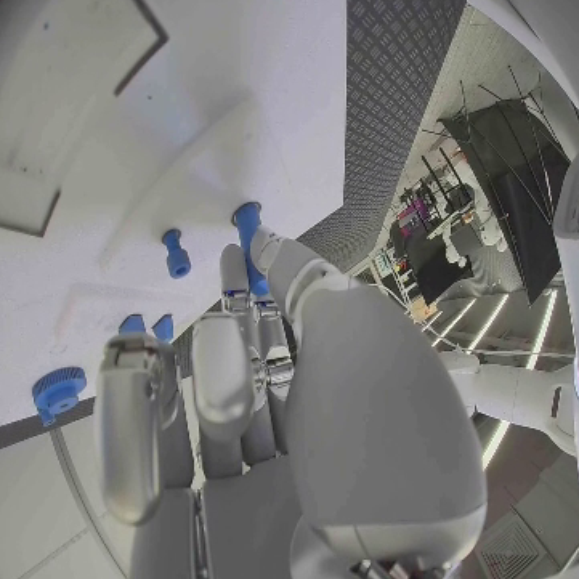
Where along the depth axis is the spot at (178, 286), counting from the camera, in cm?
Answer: Close to 17.0cm.
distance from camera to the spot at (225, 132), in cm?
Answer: It's about 9.2cm away.
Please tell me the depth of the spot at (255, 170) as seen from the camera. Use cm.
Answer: 12.4cm.
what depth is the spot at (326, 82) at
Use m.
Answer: The depth is 0.095m.
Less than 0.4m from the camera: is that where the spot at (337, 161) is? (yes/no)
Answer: Yes
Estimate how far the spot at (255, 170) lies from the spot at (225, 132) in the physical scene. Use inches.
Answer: Estimated: 1.3in.
